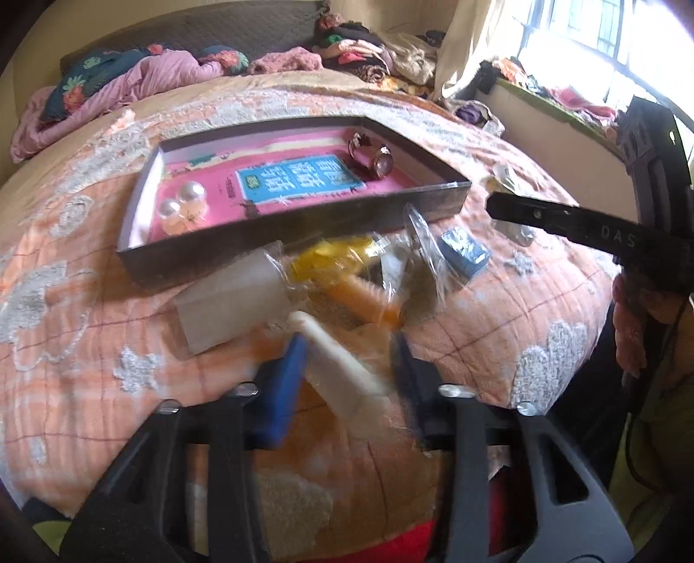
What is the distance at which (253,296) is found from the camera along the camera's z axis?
5.57 inches

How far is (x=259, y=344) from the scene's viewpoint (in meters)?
0.145

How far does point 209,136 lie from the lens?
0.277 metres

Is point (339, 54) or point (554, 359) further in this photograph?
point (339, 54)

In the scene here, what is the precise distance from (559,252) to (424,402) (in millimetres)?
306

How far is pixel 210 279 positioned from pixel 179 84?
1.442m

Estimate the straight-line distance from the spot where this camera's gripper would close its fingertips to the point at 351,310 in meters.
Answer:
0.019

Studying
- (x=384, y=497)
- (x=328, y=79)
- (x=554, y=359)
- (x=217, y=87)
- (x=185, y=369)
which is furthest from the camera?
(x=328, y=79)

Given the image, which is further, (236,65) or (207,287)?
(236,65)

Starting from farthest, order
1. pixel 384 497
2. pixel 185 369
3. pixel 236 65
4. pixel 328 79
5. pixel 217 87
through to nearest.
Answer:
pixel 236 65 > pixel 328 79 > pixel 217 87 > pixel 185 369 > pixel 384 497

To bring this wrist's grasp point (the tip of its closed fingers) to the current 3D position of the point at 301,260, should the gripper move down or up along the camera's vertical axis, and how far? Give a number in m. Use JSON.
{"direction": "up", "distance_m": 0.044}

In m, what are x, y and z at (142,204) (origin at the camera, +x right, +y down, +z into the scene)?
(-0.179, -0.063, 0.178)

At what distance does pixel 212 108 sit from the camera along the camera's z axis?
0.484m

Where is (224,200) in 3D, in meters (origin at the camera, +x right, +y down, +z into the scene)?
(-0.111, -0.069, 0.219)

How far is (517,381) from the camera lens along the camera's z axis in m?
0.151

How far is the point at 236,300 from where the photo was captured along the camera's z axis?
14.1 centimetres

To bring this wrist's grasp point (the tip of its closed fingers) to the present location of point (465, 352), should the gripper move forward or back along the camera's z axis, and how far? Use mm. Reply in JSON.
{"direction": "forward", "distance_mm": 28}

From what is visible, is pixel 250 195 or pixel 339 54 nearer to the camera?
pixel 250 195

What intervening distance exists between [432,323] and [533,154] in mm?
1754

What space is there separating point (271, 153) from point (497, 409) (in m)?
0.335

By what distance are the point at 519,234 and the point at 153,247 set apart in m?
0.232

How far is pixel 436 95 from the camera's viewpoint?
1.380 metres

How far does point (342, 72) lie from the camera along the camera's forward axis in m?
1.308

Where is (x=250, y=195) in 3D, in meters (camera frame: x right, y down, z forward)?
(-0.088, -0.075, 0.227)

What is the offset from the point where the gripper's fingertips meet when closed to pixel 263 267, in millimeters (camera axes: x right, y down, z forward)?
(-46, -40, 13)

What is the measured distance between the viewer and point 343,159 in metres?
0.303

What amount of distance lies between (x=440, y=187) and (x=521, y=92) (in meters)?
1.838
